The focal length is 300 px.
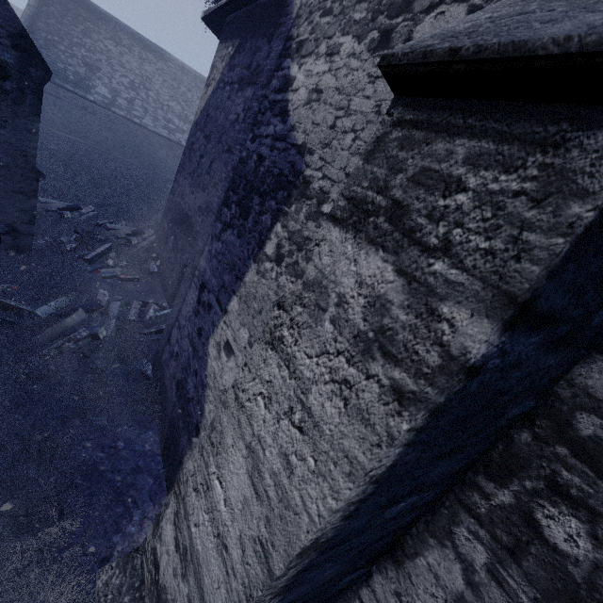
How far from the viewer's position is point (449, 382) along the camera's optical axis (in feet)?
2.10

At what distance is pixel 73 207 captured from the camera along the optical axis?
9.65 m

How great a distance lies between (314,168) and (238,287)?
1.58 metres

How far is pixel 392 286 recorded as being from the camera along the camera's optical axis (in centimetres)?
77

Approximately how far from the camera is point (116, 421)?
4555 mm

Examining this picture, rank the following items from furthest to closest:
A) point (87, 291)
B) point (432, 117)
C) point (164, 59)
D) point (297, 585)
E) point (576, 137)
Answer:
point (164, 59), point (87, 291), point (297, 585), point (432, 117), point (576, 137)

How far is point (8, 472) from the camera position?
3.54m

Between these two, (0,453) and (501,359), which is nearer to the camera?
(501,359)

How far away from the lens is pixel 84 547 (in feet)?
10.8

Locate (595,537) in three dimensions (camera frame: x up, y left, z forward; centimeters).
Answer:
(-85, -106, 108)

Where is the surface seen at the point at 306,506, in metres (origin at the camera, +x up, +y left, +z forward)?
(-0.56, -0.01, 0.83)

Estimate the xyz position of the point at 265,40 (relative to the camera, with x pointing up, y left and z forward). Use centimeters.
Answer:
(516, 72, 595)

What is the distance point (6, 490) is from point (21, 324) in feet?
9.10

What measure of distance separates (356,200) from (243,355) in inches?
101

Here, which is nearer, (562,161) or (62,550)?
(562,161)

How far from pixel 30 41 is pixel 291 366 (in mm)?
7618

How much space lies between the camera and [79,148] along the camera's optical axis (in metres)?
18.0

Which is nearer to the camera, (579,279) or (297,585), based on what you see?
(579,279)

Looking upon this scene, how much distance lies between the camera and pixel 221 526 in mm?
1096

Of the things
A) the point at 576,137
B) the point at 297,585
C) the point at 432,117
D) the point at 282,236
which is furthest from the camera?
the point at 282,236

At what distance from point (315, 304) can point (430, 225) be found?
41cm

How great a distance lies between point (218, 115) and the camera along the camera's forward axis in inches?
292

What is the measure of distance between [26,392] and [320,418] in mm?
5152
